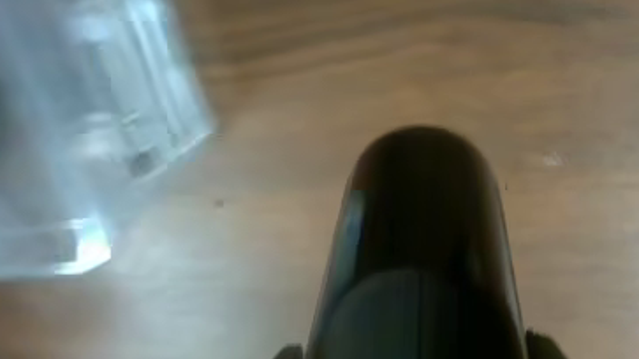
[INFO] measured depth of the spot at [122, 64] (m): 0.247
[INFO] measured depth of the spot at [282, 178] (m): 0.300
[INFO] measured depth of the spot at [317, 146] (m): 0.283
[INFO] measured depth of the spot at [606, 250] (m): 0.252
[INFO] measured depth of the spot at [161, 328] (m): 0.391
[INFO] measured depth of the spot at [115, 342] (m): 0.416
